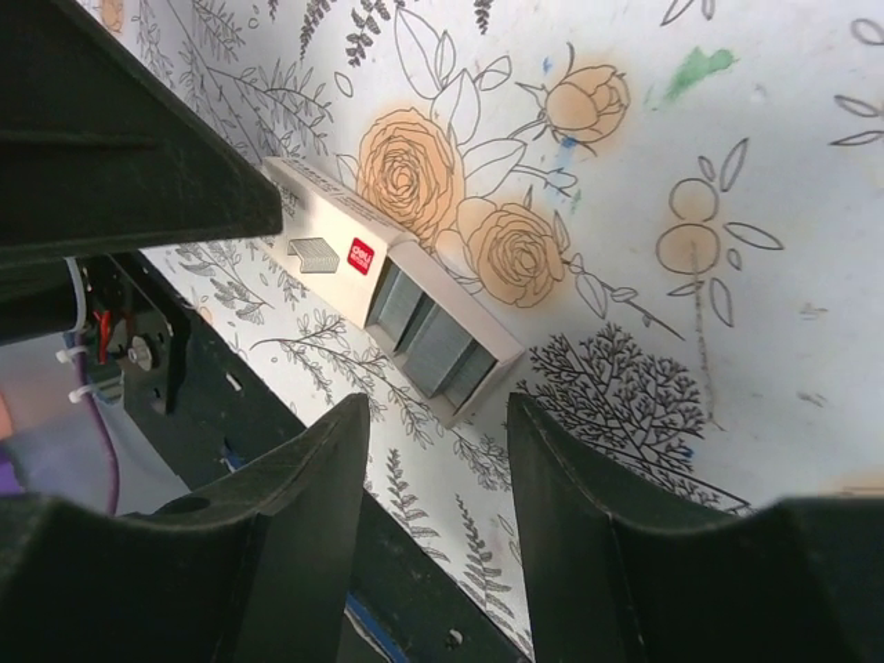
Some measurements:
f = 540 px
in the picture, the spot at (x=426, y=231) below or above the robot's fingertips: Above.
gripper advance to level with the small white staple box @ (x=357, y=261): 3.4 centimeters.
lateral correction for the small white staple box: Left.
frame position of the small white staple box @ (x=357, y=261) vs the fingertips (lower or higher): Higher.
